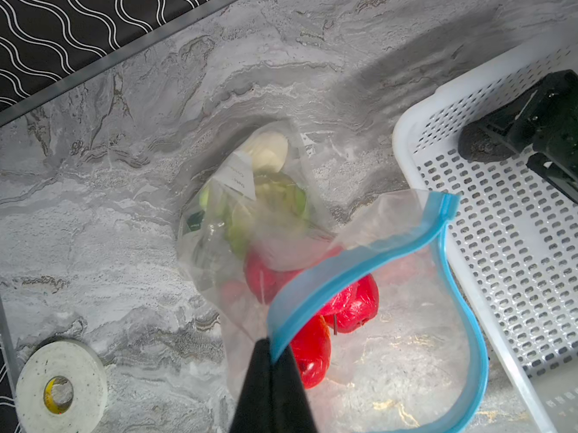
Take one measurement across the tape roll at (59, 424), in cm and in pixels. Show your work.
Actual size ~ 12.0 cm
Edge pixels: (16, 395), (106, 395)
Size in pixels = 106 - 16 = 90 px
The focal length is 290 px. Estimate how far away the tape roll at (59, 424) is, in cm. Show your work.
Depth = focal length * actual size / size in pixels = 290 * 12.0 / 90 = 38.7 cm
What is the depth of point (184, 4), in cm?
45.1
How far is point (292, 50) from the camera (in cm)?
41.1
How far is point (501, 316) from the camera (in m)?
0.335
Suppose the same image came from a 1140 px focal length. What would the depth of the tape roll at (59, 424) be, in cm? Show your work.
Depth = focal length * actual size / size in pixels = 1140 * 12.0 / 90 = 152.0 cm
